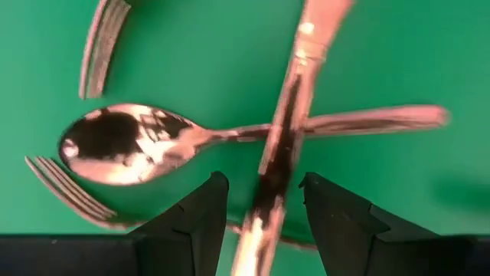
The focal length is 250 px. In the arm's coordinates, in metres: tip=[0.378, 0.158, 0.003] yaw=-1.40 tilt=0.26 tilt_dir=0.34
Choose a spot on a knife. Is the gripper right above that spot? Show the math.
Knife: pixel (283, 146)
Spot straight below the gripper: (269, 183)
Gap right in the image ≈ 0.006 m
Gap up in the image ≈ 0.017 m
Image right, in the arm's axes = (cos(yaw), sin(yaw)) = (cos(-1.40), sin(-1.40)) = (0.170, -0.985)
Image up, in the arm's axes = (-sin(yaw), cos(yaw)) = (0.985, 0.170)
Move = gap right × image right + gap up × image up = 0.006 × (0.170, -0.985) + 0.017 × (0.985, 0.170) = (0.018, -0.003) m
Goal = tip + move = (0.378, 0.158) + (0.018, -0.003) = (0.396, 0.155) m
Length of the move = √(0.018² + (-0.003)²) = 0.018 m
Lined up (within 0.02 m)? 0.018 < 0.02, so yes
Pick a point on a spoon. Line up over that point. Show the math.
Spoon: pixel (131, 144)
Spot straight below the gripper: (269, 183)
Gap right in the image ≈ -0.057 m
Gap up in the image ≈ 0.019 m
Image right, in the arm's axes = (cos(yaw), sin(yaw)) = (cos(-1.40), sin(-1.40)) = (0.170, -0.985)
Image up, in the arm's axes = (-sin(yaw), cos(yaw)) = (0.985, 0.170)
Move = gap right × image right + gap up × image up = -0.057 × (0.170, -0.985) + 0.019 × (0.985, 0.170) = (0.009, 0.059) m
Goal = tip + move = (0.378, 0.158) + (0.009, 0.059) = (0.387, 0.217) m
Length of the move = √(0.009² + 0.059²) = 0.060 m
Already lined up (within 0.02 m)? 0.060 ≥ 0.02, so no
